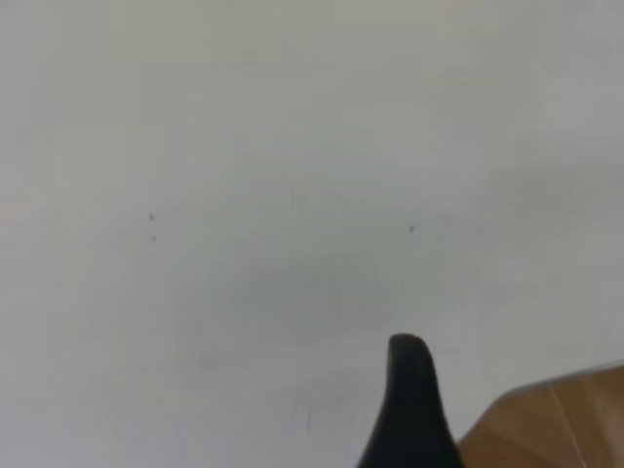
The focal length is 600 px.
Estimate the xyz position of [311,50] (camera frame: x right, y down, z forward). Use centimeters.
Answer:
(-0.7, -17.7, 55.4)

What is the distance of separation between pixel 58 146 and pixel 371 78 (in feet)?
0.93

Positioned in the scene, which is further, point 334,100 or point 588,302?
point 334,100

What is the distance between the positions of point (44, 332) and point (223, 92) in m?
0.25

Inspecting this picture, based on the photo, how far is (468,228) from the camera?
1.533 ft

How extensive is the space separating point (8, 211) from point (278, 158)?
232 mm

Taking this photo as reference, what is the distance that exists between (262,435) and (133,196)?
0.23 meters

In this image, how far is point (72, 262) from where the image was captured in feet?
1.58

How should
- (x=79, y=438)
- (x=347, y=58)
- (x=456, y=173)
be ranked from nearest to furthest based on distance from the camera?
(x=79, y=438), (x=456, y=173), (x=347, y=58)

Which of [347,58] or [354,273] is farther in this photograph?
[347,58]

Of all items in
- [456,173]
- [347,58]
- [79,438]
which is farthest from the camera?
[347,58]

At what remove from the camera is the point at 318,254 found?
468mm

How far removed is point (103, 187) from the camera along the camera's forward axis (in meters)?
0.51

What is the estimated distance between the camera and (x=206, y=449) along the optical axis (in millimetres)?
413

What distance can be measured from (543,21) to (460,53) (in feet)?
0.27

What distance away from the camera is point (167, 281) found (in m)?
0.47

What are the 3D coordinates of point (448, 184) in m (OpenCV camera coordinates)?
(0.105, -0.046, 0.485)

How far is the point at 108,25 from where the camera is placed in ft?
1.93

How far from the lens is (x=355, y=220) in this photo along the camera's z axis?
478 mm

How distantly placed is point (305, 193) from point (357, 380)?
0.16m

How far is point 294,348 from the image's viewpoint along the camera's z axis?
43.8cm

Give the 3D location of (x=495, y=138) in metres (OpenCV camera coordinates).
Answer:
(0.147, -0.085, 0.498)

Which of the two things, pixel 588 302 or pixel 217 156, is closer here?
pixel 588 302
